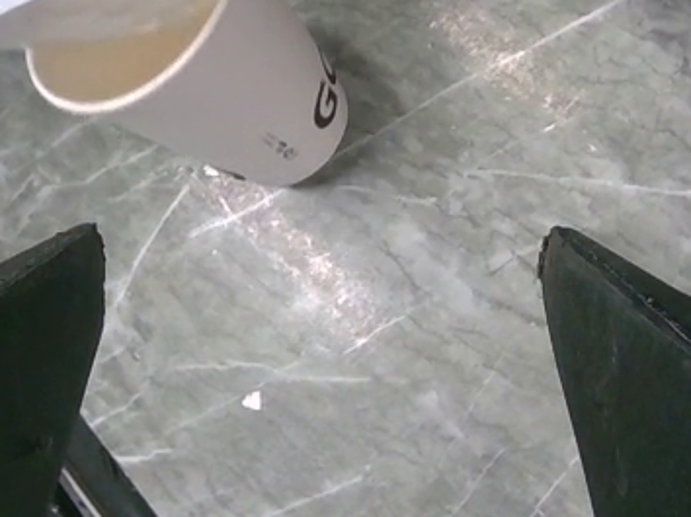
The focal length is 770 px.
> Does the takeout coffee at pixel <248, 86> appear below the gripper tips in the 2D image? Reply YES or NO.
NO
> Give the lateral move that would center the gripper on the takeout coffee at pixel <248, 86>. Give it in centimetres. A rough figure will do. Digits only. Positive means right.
-3
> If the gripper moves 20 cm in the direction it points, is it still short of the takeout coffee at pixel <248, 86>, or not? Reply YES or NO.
NO
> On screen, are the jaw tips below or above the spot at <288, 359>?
above
